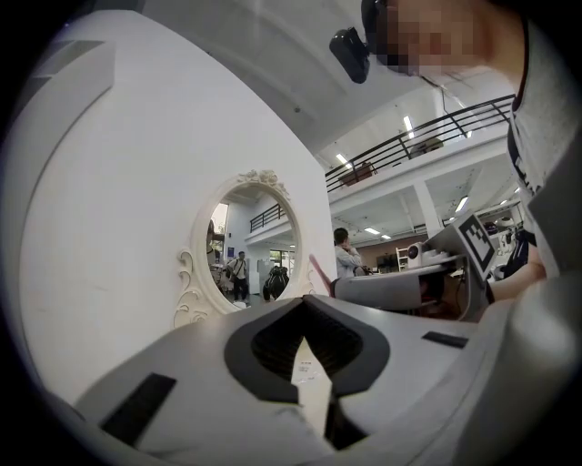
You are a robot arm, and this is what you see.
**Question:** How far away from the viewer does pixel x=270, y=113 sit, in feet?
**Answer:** Roughly 3.0ft.

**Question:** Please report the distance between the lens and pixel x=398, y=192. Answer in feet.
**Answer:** I'd estimate 7.5ft.

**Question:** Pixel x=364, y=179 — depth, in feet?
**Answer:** Somewhere near 8.8ft.

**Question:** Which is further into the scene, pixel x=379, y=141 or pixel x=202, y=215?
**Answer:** pixel x=379, y=141

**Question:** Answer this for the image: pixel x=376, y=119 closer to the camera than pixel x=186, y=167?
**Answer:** No.

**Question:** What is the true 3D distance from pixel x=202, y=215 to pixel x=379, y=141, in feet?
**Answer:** About 14.6ft apart.

